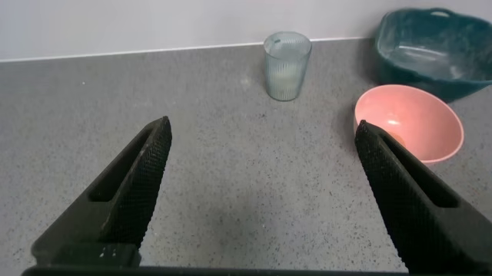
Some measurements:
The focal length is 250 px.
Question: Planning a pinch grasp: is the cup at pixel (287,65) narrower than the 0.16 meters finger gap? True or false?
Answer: true

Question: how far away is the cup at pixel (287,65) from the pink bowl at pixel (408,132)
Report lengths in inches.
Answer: 9.2 inches

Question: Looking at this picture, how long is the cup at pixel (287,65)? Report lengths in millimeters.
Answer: 130 millimeters

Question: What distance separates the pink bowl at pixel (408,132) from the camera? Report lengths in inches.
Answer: 16.4 inches

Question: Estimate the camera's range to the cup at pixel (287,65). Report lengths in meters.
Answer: 0.418 meters

